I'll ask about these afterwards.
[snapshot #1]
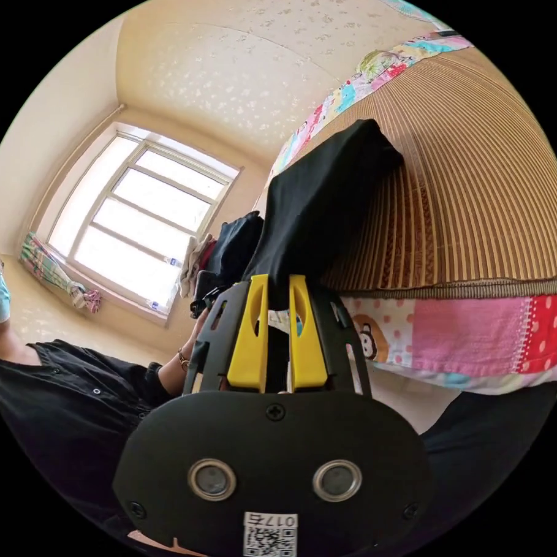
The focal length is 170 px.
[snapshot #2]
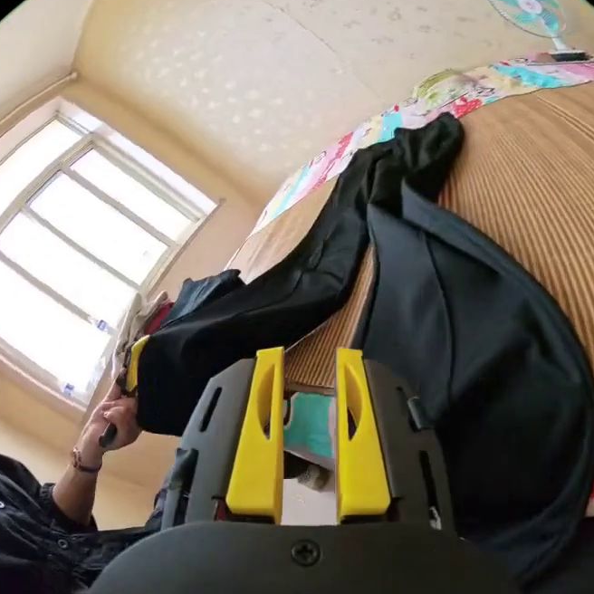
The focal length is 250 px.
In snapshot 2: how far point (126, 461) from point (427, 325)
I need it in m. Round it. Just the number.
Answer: 2.2
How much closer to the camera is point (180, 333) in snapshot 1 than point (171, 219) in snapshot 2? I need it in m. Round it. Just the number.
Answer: 0.5
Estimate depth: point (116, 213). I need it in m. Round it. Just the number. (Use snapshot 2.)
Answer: 1.9
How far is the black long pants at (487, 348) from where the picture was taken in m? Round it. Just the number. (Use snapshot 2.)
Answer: 0.2
